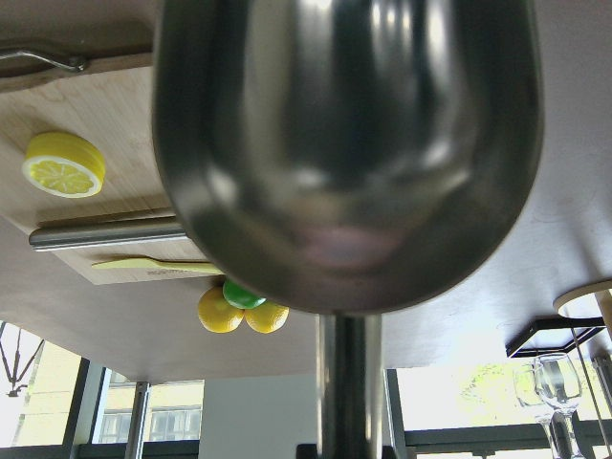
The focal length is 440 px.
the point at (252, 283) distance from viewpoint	4 inches
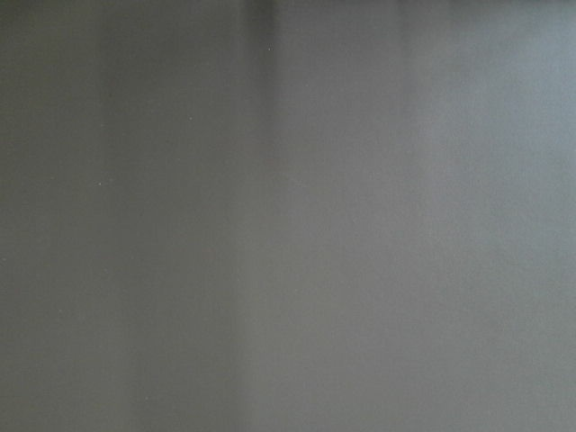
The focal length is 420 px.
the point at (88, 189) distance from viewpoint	13 inches
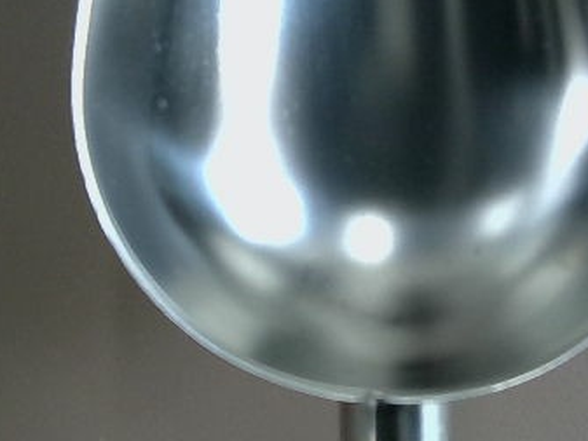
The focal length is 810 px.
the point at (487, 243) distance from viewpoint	5 inches
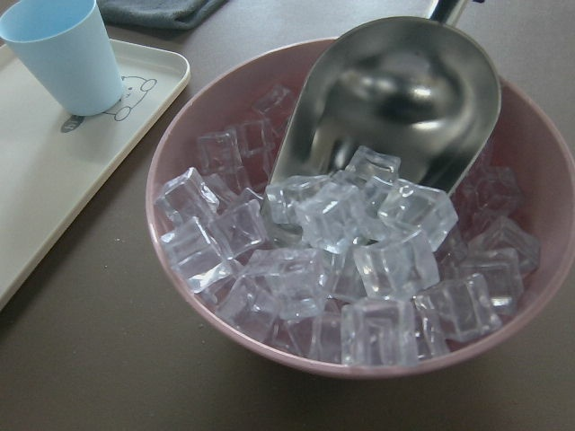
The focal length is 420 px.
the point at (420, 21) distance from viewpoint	8 inches
